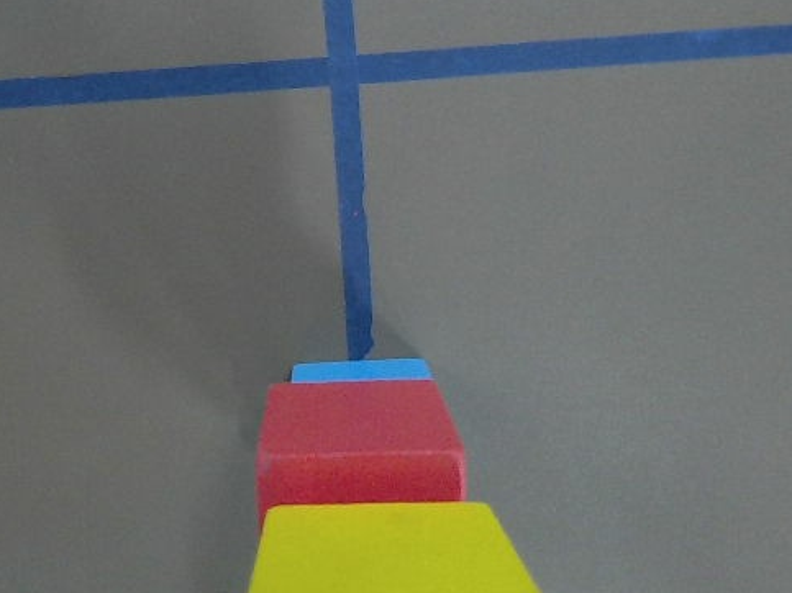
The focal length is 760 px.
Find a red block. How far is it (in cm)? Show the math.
Location: (341, 443)
Opposite edges: (257, 455), (456, 432)
Size in the image = sqrt((456 - 257)**2 + (455 - 432)**2) = 200 px
True size ~ 5.1 cm
Depth = focal length * true size / size in the image = 760 * 5.1 / 200 = 19.4 cm
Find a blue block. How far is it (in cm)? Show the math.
Location: (356, 366)
Opposite edges: (292, 372), (428, 368)
Size in the image = sqrt((428 - 292)**2 + (372 - 368)**2) = 136 px
True size ~ 4.9 cm
Depth = focal length * true size / size in the image = 760 * 4.9 / 136 = 27.4 cm
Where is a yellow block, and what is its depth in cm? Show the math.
Location: (425, 561)
Opposite edges: (256, 561), (520, 561)
Size in the image = 520 - 256 = 264 px
True size ~ 5.1 cm
Depth = focal length * true size / size in the image = 760 * 5.1 / 264 = 14.7 cm
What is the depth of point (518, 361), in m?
0.283
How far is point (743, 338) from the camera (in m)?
0.283
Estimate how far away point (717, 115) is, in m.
0.271
